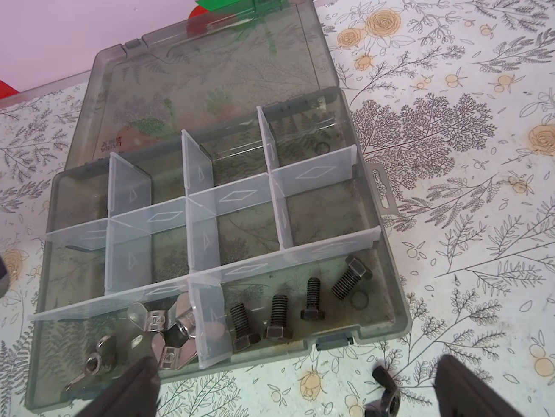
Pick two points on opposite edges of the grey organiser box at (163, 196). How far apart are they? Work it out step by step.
Actual size ≈ 29.9 cm
Opposite edges: (48, 221), (361, 156)
Size in pixels = √((361 - 48)² + (221 - 156)²) = 320 px
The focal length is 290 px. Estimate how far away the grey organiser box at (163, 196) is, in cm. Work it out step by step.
Depth = focal length · actual size / size in pixels = 290 · 29.9 / 320 = 27.1 cm
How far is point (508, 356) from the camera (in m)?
0.211
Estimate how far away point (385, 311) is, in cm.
23.5
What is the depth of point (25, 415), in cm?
26.9
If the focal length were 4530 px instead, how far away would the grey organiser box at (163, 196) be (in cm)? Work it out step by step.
Depth = focal length · actual size / size in pixels = 4530 · 29.9 / 320 = 423.3 cm
